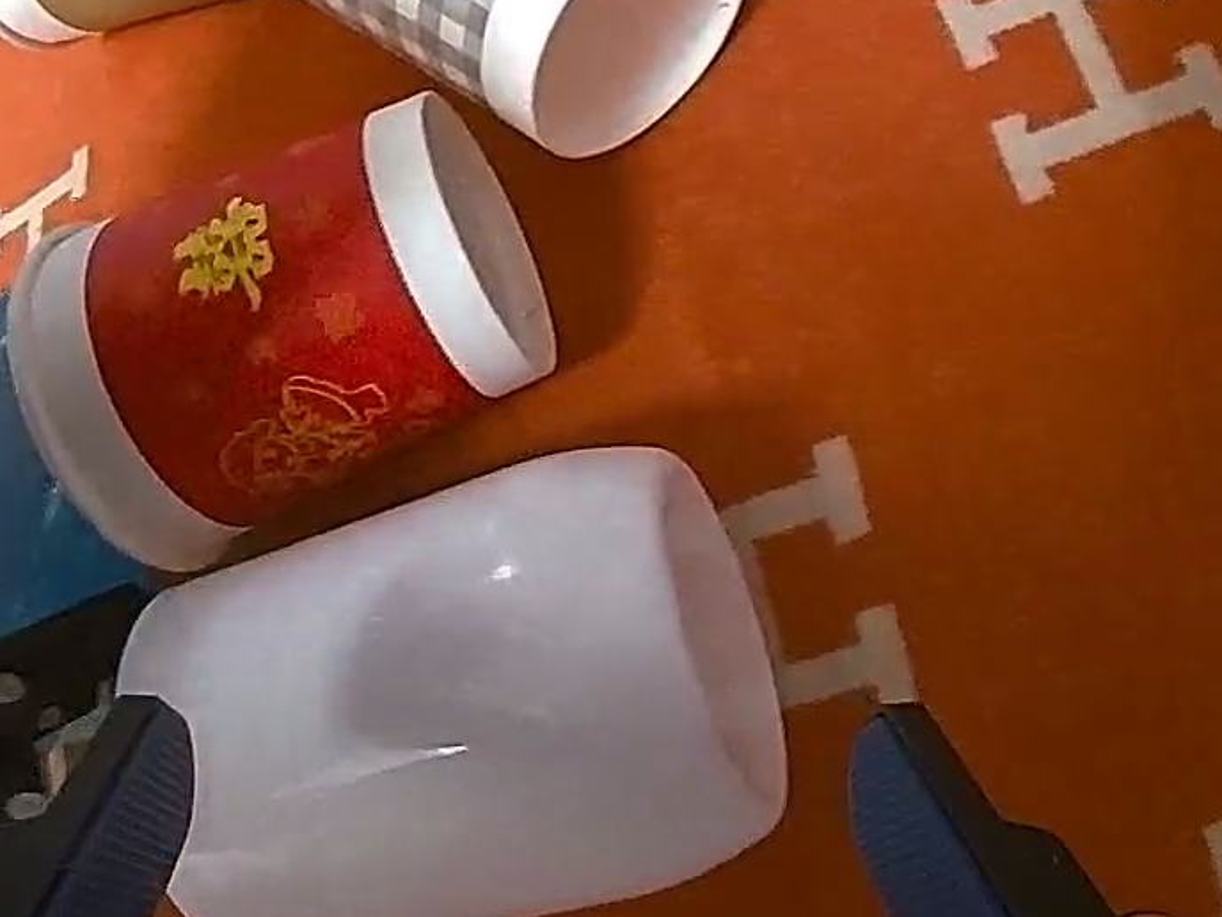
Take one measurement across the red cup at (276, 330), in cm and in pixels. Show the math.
Actual span ≈ 5.5 cm
Opposite edges: (218, 176), (333, 482)
Span in pixels = sqrt((333 - 218)^2 + (482 - 176)^2) = 327 px
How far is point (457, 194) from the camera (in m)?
0.169
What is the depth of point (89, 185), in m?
0.284
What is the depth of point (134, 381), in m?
0.169
